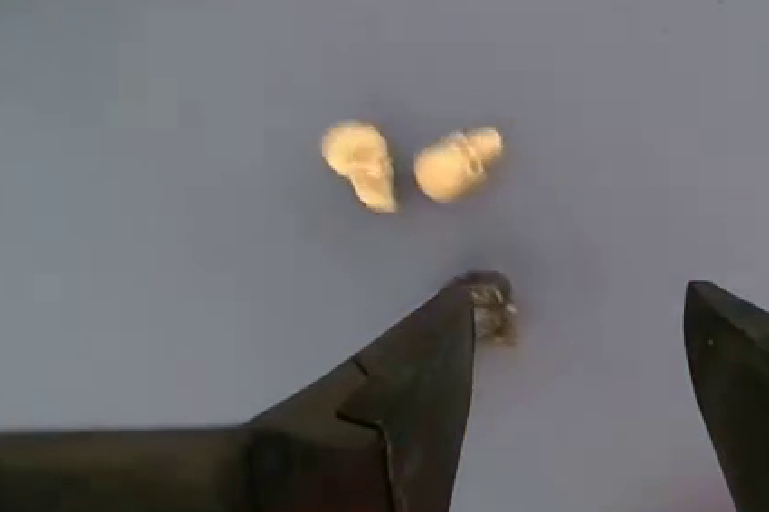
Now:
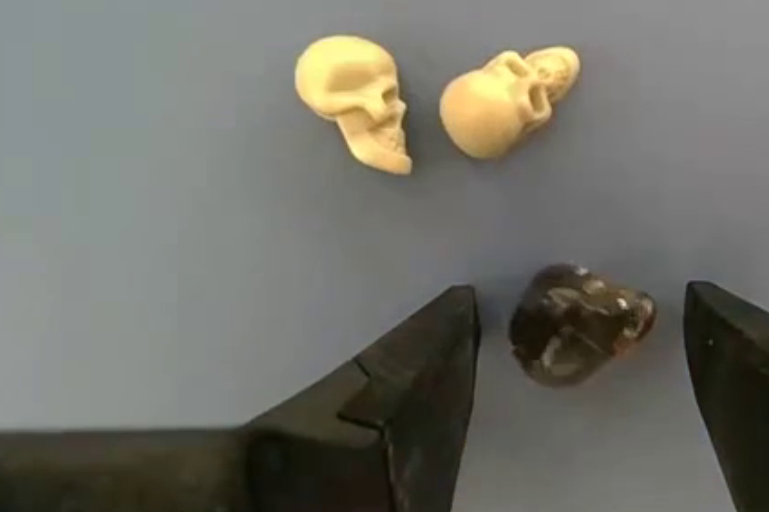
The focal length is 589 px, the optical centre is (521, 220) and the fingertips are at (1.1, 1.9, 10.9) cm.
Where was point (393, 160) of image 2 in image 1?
[385, 203]
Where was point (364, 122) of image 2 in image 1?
[368, 179]
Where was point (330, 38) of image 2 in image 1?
[342, 124]
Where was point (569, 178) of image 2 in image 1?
[502, 215]
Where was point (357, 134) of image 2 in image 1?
[363, 187]
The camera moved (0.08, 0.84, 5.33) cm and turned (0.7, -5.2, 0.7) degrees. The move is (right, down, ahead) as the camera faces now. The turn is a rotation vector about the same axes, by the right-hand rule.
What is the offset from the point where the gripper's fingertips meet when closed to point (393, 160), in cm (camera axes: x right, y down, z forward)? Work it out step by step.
Match in image 1: (385, 203)
Lens distortion: small
Without the rotation = (385, 203) rotated by (-0.7, 5.2, -0.7) degrees = (440, 212)
Shift in y = 212 - 160 = 52 px
Pixels from centre = 212 - 220 = -8 px
Depth = (focal length · move down - pixels from centre · move ahead) / shift = (589 · 0.84 - (-8) · 5.33) / 52 = (494.76 - (-42.64)) / 52 = 537.4 / 52 = 10.3 cm
Right of the camera = (x - centre x) · depth / focal length = (393 - 521) · 10.3 / 589 = -2.2 cm
Down from the camera = (y - centre y) · depth / focal length = (160 - 220) · 10.3 / 589 = -1.0 cm
From the fingertips = (right, down, depth) - fingertips = (-2.2, -1.0, 10.3) - (1.1, 1.9, 10.9) = (-3.3, -2.9, -0.6) cm
Between the fingers? no
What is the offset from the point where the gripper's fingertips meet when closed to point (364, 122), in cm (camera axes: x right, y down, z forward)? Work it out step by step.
Match in image 1: (368, 179)
Lens distortion: small
Without the rotation = (368, 179) rotated by (-0.7, 5.2, -0.7) degrees = (424, 188)
Shift in y = 188 - 122 = 66 px
Pixels from centre = 188 - 220 = -32 px
Depth = (focal length · move down - pixels from centre · move ahead) / shift = (589 · 0.84 - (-32) · 5.33) / 66 = (494.76 - (-170.56)) / 66 = 665.32 / 66 = 10.1 cm
Right of the camera = (x - centre x) · depth / focal length = (364 - 521) · 10.1 / 589 = -2.7 cm
Down from the camera = (y - centre y) · depth / focal length = (122 - 220) · 10.1 / 589 = -1.7 cm
From the fingertips = (right, down, depth) - fingertips = (-2.7, -1.7, 10.1) - (1.1, 1.9, 10.9) = (-3.8, -3.6, -0.8) cm
Between the fingers? no
